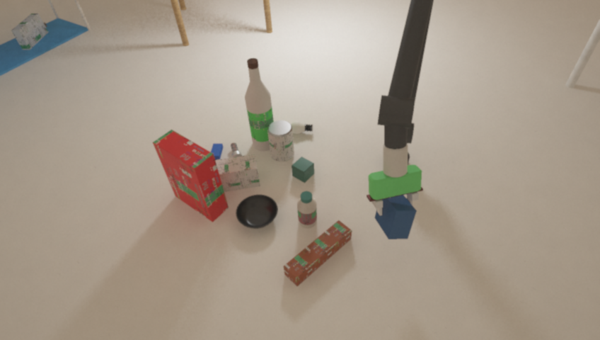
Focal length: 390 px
**Question:** For the log: distance between the point at (312, 185) and the point at (144, 263)?
(A) 0.493 meters (B) 0.343 meters
**Answer:** A

**Question:** Does the camera see the box at (192, 174) from a shorter distance than the block at (303, 169)?
(A) Yes (B) No
**Answer:** A

**Question:** Depth to the point at (237, 146), please.
(A) 1.248 meters (B) 0.144 meters (C) 0.295 meters (D) 0.607 meters
**Answer:** A

